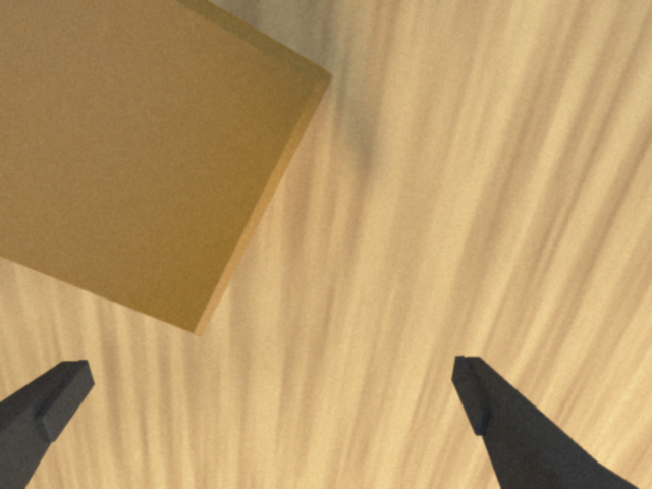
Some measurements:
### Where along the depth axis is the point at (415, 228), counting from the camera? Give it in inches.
4.1

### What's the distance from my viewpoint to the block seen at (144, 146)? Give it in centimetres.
5.0

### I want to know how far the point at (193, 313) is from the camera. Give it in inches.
2.4

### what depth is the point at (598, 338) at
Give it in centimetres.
11.8

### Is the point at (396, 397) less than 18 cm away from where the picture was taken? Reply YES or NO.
YES

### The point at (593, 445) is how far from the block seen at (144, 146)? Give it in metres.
0.164

